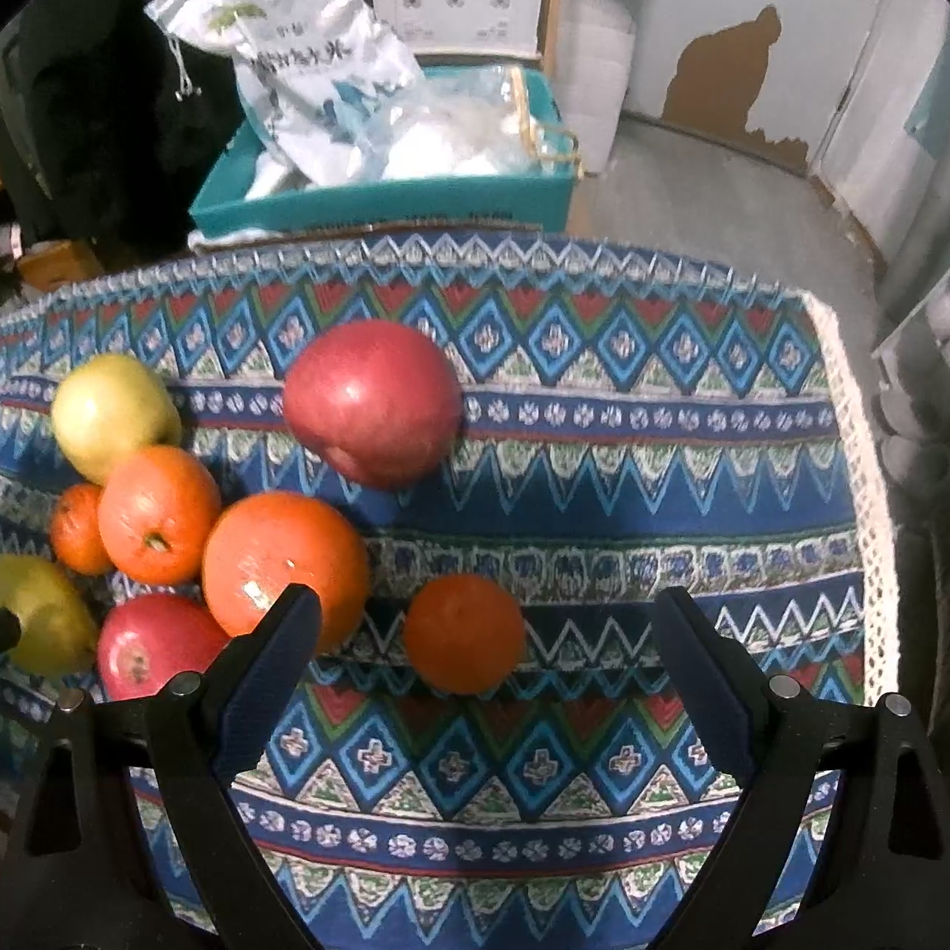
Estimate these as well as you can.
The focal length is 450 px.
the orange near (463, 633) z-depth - 0.151 m
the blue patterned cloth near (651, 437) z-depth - 0.218 m
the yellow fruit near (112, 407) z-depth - 0.158 m
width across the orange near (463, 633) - 0.045 m
